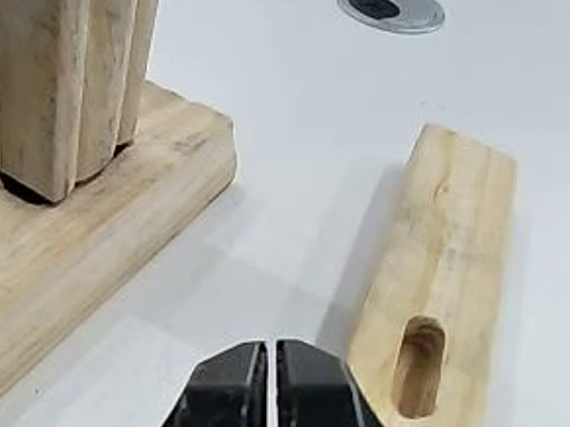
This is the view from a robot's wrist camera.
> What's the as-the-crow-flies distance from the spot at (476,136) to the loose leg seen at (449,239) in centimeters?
9.9 cm
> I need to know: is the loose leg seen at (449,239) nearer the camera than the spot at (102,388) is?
No
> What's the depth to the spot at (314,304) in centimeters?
18.2 cm
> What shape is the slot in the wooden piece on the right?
It is an elongated oval with rounded ends.
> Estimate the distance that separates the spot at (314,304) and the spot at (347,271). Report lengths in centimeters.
1.9 cm
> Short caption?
Wooden parts on a table near a black gripper
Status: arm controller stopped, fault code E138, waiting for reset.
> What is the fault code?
The fault code is E138.
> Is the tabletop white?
Yes, the tabletop is white.
